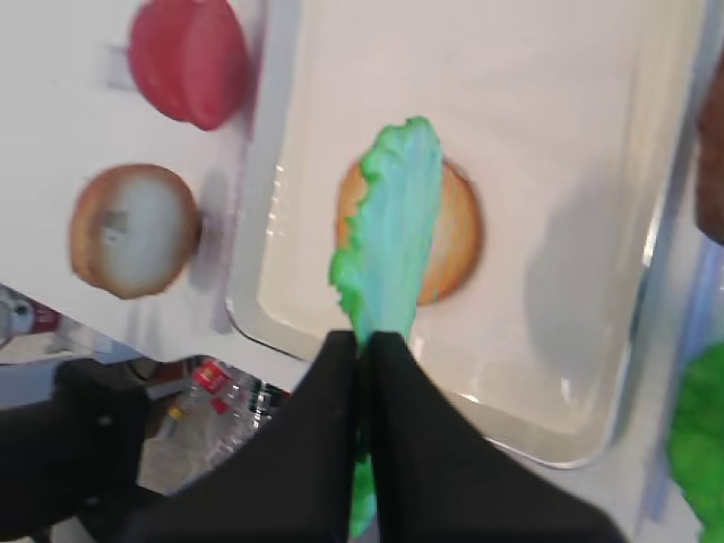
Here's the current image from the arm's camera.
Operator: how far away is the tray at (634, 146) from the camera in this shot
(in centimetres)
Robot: 28.8
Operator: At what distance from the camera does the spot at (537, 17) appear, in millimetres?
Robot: 309
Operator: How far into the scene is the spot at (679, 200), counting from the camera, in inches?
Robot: 11.0
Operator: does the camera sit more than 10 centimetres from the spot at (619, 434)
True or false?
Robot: True.
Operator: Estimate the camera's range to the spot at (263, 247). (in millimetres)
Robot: 406
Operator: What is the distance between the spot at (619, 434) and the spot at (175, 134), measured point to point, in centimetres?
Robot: 38.3
